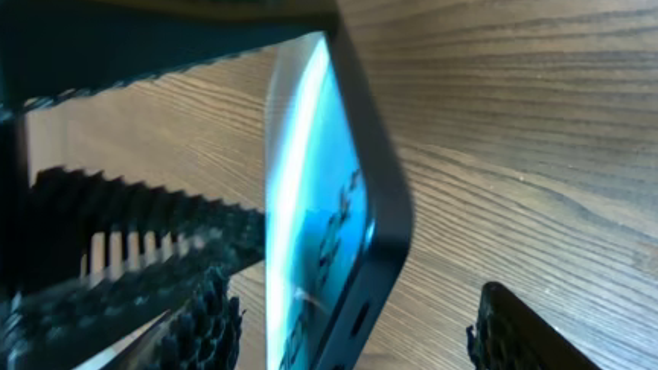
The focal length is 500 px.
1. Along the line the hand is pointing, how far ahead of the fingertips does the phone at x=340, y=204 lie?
7 mm
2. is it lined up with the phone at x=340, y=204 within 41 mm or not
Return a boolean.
true
